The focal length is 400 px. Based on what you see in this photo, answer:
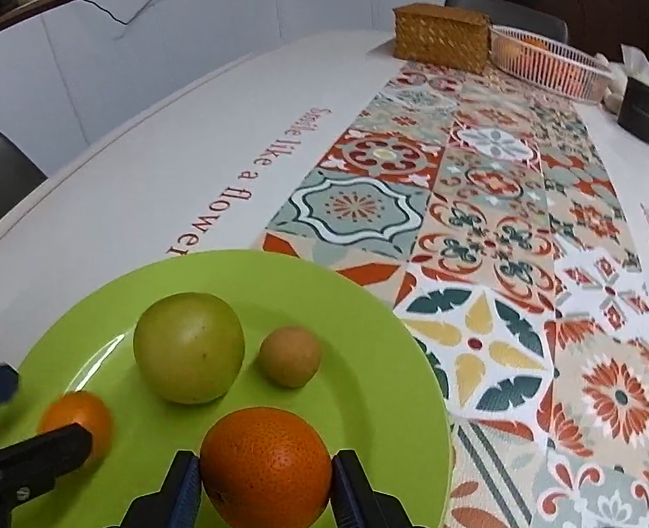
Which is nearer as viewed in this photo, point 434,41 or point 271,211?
point 271,211

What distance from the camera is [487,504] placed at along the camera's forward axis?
0.467ft

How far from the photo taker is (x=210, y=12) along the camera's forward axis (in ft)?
3.935

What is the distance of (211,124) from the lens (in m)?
0.432

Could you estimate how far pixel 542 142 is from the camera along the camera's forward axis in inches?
16.30

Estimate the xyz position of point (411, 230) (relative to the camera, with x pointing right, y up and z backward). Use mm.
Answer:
(60, 25, -276)

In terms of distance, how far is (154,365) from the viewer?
152 millimetres

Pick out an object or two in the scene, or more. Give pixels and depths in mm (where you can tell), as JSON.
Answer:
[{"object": "green plate", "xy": [390, 361], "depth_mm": 176}, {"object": "small brown fruit", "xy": [290, 356], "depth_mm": 170}, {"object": "black mug", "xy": [646, 105]}, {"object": "wicker box", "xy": [443, 40], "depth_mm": 595}, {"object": "small orange", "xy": [80, 420]}, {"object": "fruit basket", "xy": [547, 63], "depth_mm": 564}]

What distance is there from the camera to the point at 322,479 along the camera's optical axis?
99 millimetres

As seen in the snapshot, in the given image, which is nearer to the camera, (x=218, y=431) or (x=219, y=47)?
(x=218, y=431)

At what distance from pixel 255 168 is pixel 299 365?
22.1cm

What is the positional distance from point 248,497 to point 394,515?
0.039 meters

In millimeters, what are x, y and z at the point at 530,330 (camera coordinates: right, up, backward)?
(122, -32, -213)

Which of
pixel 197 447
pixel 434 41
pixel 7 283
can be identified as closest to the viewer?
pixel 197 447

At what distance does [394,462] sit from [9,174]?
0.497 metres

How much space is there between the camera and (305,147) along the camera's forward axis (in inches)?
14.56

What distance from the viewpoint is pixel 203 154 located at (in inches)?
14.62

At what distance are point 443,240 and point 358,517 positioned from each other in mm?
218
